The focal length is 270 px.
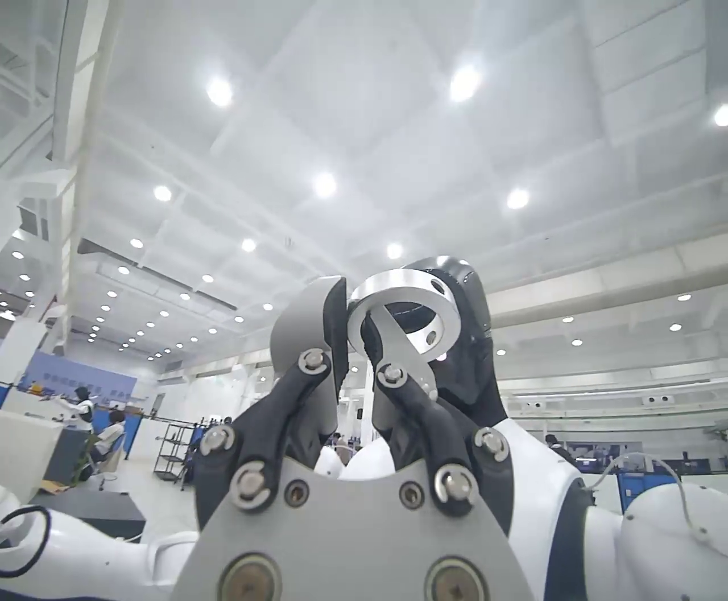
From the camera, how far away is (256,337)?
819.6 centimetres

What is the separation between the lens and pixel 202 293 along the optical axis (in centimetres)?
718.2

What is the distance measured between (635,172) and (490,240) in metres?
2.326

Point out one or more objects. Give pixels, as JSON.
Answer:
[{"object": "ring", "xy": [405, 318]}]

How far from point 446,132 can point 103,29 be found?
4.749 meters

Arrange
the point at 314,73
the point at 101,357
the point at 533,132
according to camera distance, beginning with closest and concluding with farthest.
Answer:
1. the point at 314,73
2. the point at 533,132
3. the point at 101,357

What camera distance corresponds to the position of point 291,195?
472.9 cm

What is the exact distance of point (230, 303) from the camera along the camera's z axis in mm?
7356

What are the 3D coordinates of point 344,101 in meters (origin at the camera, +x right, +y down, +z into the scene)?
(-0.137, -2.752, 3.595)

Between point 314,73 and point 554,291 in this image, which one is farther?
point 554,291

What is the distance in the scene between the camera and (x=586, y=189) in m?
4.155

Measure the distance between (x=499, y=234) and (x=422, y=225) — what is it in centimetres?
144.3

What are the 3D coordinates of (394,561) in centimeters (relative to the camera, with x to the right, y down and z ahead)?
(0.8, 4.9, 4.9)

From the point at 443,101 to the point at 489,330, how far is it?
4.257m

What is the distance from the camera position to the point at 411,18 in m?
2.877

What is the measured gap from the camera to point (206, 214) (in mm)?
5137

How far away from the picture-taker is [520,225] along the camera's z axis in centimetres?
480.1

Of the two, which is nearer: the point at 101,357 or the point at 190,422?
the point at 190,422
